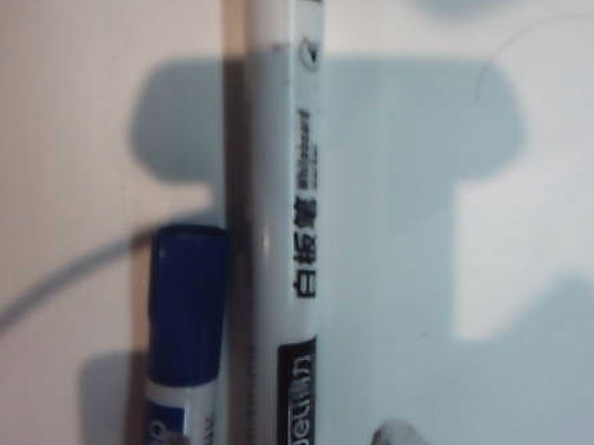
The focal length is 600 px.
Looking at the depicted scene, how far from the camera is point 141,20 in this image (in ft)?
0.415

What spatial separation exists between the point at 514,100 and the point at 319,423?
8.6 cm

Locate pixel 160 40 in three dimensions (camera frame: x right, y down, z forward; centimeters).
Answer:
(-2.8, -3.8, 12.7)

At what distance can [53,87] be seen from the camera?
12.8 centimetres

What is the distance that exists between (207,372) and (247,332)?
1.1 cm

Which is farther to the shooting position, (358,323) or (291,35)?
(358,323)

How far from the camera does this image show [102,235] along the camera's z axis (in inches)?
5.25

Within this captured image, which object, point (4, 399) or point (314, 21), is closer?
point (314, 21)

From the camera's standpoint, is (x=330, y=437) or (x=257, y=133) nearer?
(x=257, y=133)

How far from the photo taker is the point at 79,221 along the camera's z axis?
0.133 metres

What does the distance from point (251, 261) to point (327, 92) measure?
0.130 feet

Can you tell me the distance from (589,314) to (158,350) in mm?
97

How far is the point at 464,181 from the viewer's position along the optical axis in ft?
0.436

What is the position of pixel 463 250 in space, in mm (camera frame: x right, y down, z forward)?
(38, 6, 135)

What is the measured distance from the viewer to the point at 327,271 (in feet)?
0.446

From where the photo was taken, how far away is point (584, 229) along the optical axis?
0.135 m

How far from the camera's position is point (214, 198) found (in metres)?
0.132

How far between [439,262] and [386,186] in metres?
0.021

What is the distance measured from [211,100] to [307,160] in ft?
0.086

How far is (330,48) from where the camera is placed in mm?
128

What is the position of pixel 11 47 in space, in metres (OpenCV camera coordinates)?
(-0.058, -0.036, 0.127)
